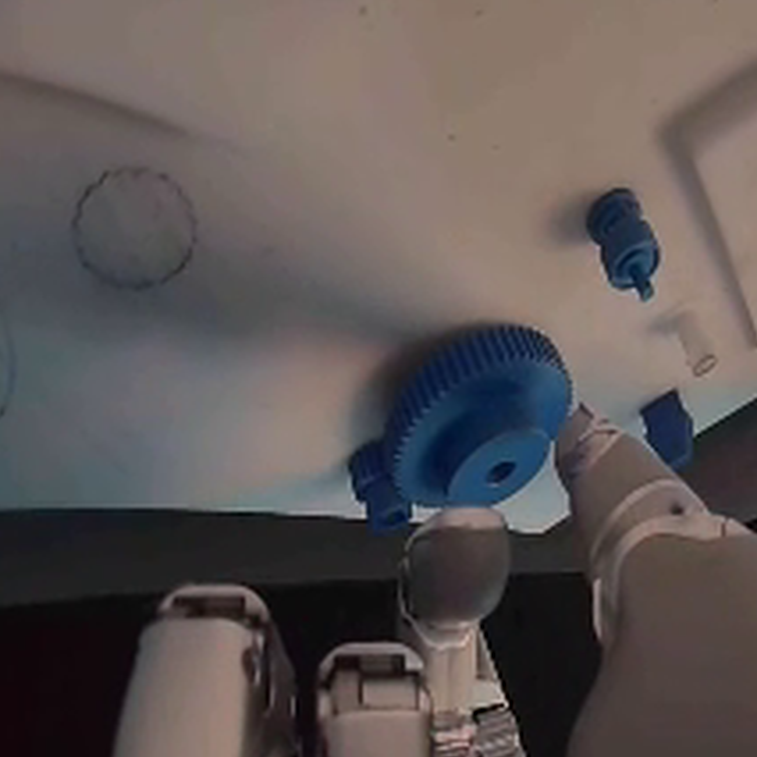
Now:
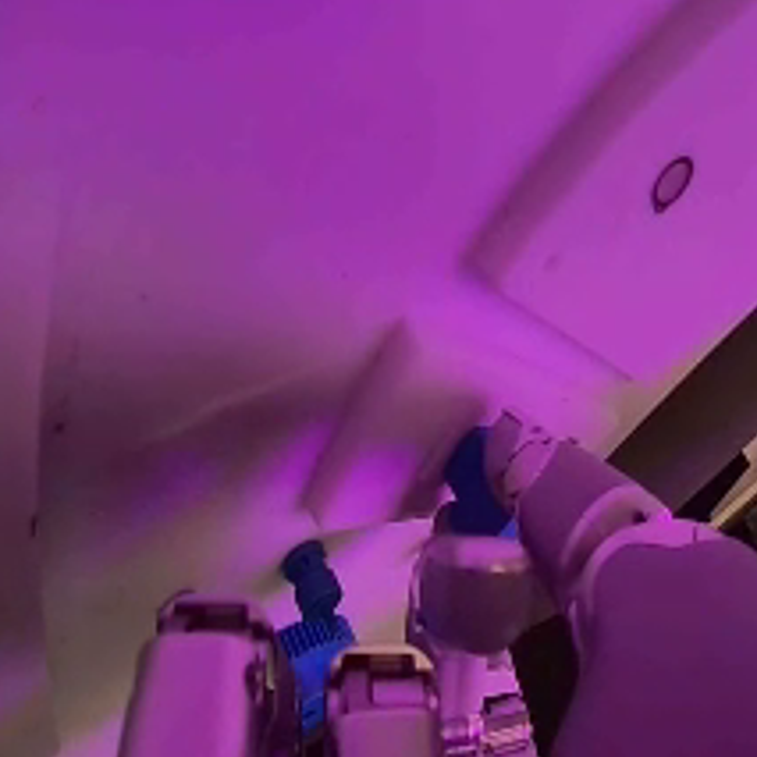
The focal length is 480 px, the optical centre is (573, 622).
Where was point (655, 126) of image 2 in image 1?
out of view
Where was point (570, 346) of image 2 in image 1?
out of view
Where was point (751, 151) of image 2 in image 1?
out of view
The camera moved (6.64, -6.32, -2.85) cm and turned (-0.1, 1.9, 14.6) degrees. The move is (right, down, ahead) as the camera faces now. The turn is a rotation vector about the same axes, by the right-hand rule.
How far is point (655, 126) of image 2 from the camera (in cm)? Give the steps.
Same point in image 1: out of view, so can't triangulate
Estimated depth ≈ 7.3 cm
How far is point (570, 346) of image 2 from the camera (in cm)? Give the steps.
Same point in image 1: out of view, so can't triangulate
Estimated depth ≈ 13.5 cm
